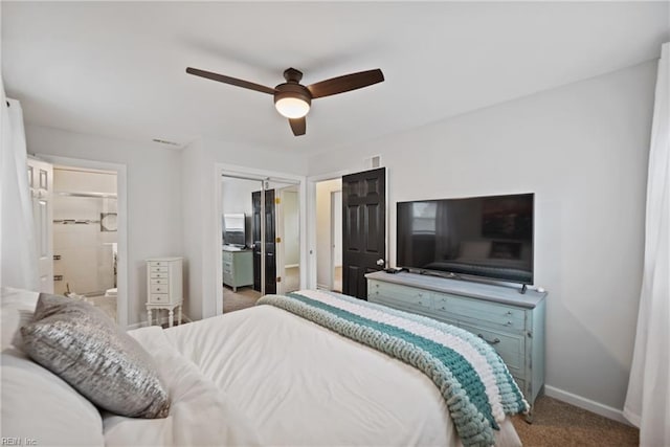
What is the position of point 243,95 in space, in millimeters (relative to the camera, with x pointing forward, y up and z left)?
(2430, 1096, 786)

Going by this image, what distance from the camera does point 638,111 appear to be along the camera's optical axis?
195 centimetres

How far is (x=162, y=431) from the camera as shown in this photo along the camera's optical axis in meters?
0.85

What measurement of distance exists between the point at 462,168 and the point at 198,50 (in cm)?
244

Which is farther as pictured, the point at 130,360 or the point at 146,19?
the point at 146,19

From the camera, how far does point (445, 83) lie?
2.22 meters

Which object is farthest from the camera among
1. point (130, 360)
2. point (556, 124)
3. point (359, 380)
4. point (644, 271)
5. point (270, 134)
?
point (270, 134)

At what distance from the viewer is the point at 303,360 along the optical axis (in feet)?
4.47

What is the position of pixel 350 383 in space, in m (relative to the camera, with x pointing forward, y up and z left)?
(1.16, -0.66, -0.06)

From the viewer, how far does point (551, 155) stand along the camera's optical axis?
90.4 inches

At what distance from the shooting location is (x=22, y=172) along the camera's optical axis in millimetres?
2242

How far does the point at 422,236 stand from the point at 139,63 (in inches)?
109

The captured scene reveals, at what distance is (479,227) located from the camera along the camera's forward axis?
2.54m

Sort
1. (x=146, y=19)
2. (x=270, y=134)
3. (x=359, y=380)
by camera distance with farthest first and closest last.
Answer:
(x=270, y=134) > (x=146, y=19) > (x=359, y=380)

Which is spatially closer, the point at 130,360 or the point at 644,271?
the point at 130,360

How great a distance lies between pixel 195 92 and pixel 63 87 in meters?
0.99

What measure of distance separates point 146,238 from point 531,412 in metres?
4.44

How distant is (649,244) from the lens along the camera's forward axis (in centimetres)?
179

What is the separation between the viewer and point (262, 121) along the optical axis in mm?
3021

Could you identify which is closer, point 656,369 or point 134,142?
point 656,369

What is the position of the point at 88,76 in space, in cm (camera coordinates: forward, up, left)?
(208, 108, 181)

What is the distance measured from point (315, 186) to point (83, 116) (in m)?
2.93

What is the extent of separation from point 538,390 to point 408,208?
1.91 m
